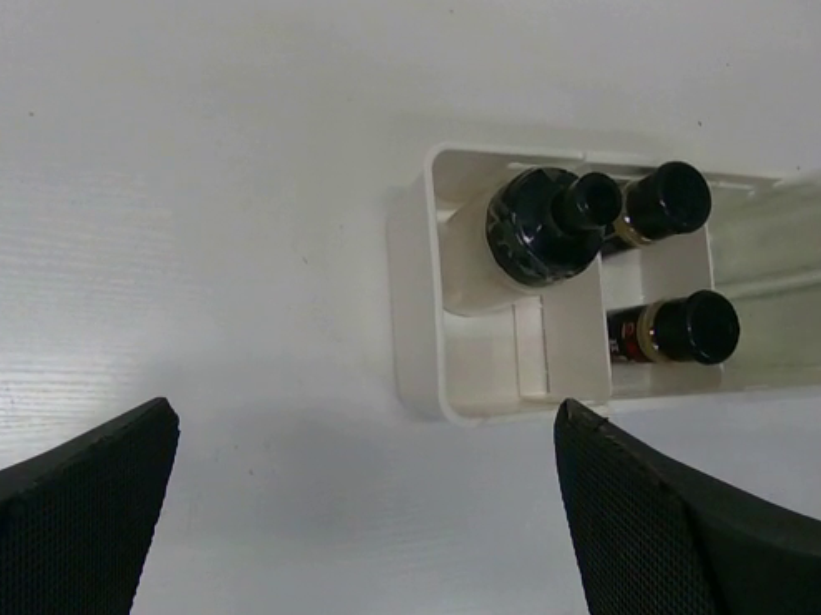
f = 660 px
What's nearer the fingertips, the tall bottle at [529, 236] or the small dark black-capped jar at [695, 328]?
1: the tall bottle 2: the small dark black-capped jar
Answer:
1
